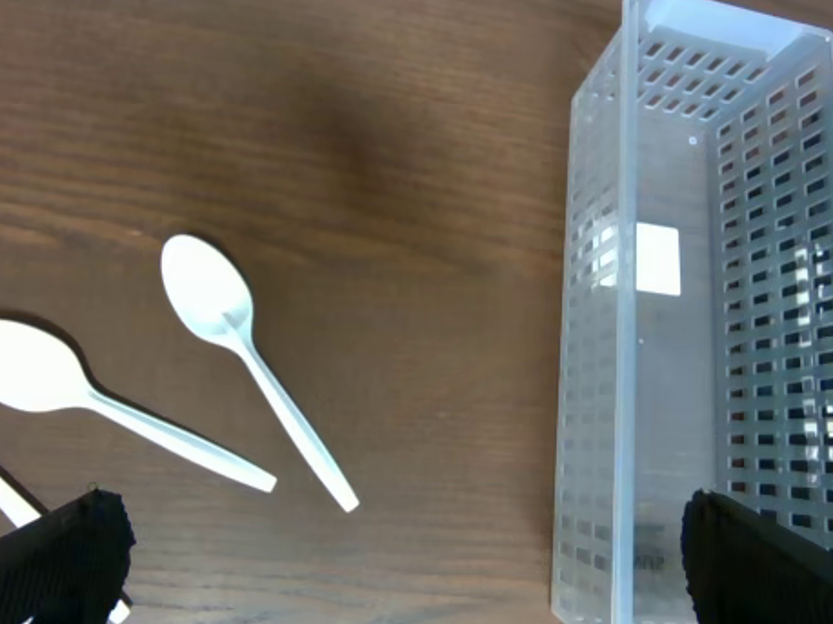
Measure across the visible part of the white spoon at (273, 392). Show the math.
Real size ≈ 17.3 cm
Endpoints: (171, 238), (351, 509)
Size in pixels = √((351 - 171)² + (509 - 238)²) = 325 px
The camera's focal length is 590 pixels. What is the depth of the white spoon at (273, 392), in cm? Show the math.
Distance from the camera = focal length · real size / size in pixels = 590 · 17.3 / 325 = 31.4 cm
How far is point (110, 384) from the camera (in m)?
0.300
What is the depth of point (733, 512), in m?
0.083
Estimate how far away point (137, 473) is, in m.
0.294
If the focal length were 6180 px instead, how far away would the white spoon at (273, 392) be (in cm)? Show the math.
Distance from the camera = focal length · real size / size in pixels = 6180 · 17.3 / 325 = 329.0 cm
